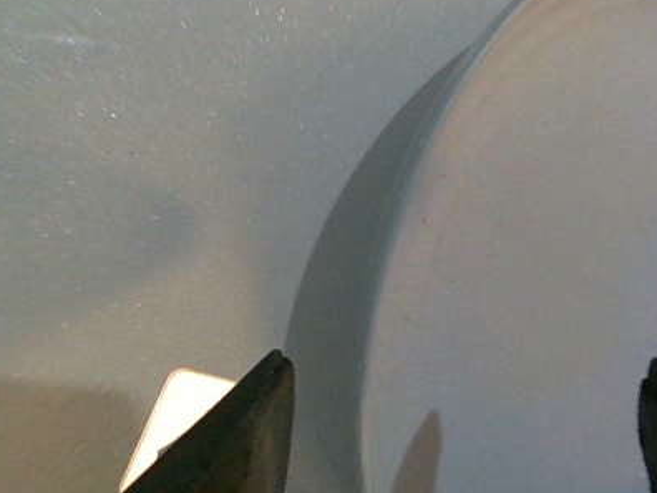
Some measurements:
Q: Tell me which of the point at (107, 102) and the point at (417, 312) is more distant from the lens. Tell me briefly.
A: The point at (417, 312), I'd say.
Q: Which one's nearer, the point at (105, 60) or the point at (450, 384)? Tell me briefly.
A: The point at (105, 60) is nearer.
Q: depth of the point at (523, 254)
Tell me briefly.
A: Roughly 15.1 cm from the viewpoint.
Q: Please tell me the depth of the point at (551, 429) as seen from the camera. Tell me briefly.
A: 16.3 cm or so.
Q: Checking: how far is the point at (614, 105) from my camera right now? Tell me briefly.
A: Depth: 15.5 cm.
